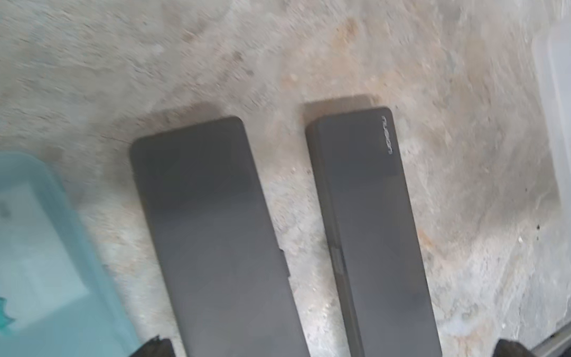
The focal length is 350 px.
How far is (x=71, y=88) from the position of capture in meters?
0.23

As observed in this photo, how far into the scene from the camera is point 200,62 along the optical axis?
249 mm

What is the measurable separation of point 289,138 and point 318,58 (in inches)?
2.58

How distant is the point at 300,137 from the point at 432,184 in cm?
13.1

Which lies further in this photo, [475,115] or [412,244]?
[475,115]

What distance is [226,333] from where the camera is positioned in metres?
0.22

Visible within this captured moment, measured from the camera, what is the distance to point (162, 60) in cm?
24.1

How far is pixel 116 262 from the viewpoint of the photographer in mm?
230

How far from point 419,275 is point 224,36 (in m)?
0.22

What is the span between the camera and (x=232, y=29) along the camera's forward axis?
0.26 metres

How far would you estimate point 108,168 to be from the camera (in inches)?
9.06

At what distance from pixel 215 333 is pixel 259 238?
0.180 ft

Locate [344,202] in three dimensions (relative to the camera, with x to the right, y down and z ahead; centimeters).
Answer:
(4.3, 1.6, 25.0)

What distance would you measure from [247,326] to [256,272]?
0.03 metres

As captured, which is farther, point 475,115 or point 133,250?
point 475,115

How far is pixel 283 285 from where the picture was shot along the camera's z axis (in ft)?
0.77

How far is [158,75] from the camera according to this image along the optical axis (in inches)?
9.46

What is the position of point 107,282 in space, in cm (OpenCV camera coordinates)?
(-9.5, 5.2, 21.5)

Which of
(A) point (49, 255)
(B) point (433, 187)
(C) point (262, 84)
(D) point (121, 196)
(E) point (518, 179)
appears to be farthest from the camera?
(E) point (518, 179)

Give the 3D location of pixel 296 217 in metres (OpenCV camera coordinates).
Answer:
(0.010, 0.026, 0.265)

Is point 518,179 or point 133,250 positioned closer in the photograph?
point 133,250

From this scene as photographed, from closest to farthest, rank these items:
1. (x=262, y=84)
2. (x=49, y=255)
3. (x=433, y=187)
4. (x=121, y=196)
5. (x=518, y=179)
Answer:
(x=49, y=255)
(x=121, y=196)
(x=262, y=84)
(x=433, y=187)
(x=518, y=179)

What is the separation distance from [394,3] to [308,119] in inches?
5.32
